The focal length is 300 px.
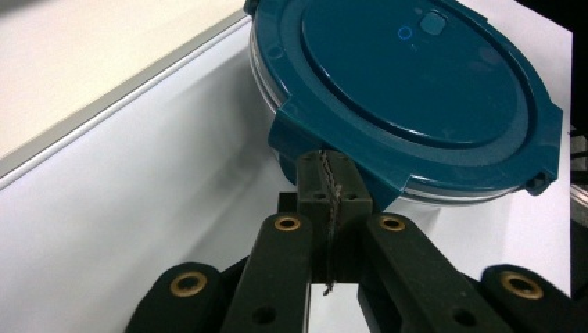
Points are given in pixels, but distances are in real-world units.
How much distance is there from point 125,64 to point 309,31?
0.112m

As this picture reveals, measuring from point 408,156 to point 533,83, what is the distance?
9.3 centimetres

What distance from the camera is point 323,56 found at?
0.115 metres

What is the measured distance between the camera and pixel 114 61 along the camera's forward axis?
0.169 meters

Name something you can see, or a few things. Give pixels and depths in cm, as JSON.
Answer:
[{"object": "teal lid", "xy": [416, 83], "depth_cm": 11.8}]

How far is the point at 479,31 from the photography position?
0.162m

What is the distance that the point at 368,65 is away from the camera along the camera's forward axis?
0.386 feet

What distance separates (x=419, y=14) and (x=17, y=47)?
0.212 meters

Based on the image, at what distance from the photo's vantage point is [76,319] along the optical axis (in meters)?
0.114

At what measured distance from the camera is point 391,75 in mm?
117

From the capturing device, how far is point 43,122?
0.140 m

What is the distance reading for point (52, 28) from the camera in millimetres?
171

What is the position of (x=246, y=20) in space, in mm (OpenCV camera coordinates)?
(-36, -114, 233)

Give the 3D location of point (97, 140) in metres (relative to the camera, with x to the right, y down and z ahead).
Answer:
(-0.101, -0.013, 0.155)

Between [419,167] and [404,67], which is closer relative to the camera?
[419,167]

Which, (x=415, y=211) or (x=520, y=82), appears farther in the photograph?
(x=415, y=211)

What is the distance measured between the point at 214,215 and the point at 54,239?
67mm

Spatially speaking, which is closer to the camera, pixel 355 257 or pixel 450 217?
pixel 355 257
